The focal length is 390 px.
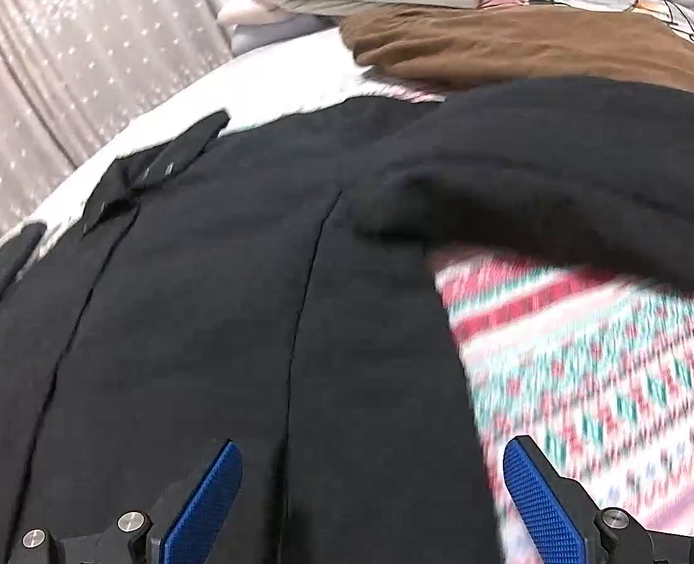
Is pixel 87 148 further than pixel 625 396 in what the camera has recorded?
Yes

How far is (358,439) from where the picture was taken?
121mm

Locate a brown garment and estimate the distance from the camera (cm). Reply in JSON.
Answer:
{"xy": [528, 47], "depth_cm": 26.6}

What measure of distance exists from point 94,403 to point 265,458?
119 millimetres

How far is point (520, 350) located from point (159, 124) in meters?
0.959

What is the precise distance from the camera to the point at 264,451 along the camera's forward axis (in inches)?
5.10

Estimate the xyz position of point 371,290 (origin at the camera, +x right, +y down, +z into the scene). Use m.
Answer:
(0.011, 0.004, 0.168)

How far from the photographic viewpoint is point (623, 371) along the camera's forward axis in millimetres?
113

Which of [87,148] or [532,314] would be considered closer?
[532,314]

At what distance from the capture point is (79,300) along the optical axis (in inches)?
10.93

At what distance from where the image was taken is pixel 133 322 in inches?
8.45

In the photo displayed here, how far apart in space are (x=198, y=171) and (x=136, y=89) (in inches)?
78.82

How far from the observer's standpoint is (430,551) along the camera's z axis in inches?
3.57

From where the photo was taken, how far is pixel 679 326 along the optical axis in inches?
4.52

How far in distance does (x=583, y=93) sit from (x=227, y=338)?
0.866 ft

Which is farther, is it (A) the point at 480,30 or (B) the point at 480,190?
(A) the point at 480,30

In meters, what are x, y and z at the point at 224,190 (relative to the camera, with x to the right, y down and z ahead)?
(-0.098, -0.075, 0.293)

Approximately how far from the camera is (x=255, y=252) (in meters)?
0.214
